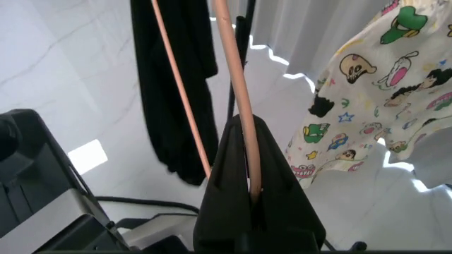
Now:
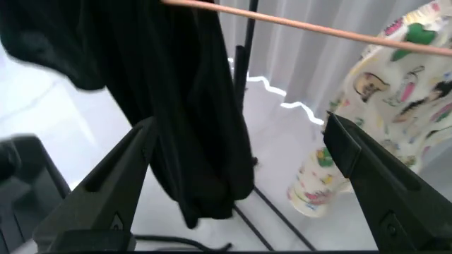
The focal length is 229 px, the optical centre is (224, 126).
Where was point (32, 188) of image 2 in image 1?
[34, 162]
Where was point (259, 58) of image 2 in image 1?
[264, 25]
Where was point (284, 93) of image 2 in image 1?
[287, 63]
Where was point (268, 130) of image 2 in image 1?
[268, 101]
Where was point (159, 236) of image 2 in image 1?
[160, 200]
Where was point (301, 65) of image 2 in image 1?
[307, 34]
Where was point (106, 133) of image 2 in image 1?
[107, 101]
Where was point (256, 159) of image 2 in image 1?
hidden
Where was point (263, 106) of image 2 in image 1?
[265, 76]
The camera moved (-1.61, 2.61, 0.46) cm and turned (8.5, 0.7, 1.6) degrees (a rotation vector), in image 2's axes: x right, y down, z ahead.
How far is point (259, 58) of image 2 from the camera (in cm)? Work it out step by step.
In image 1: (264, 25)
Lens distortion: small
Without the rotation = (264, 25) rotated by (-8.5, -0.7, -1.6) degrees = (257, 63)
Disparity in y = 63 - 58 = 5 px, too small to triangulate
Estimated depth: about 155.5 cm
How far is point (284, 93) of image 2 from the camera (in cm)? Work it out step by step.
In image 1: (287, 63)
Lens distortion: small
Without the rotation = (287, 63) rotated by (-8.5, -0.7, -1.6) degrees = (281, 97)
Disparity in y = 97 - 93 = 4 px, too small to triangulate
Estimated depth: about 151.3 cm
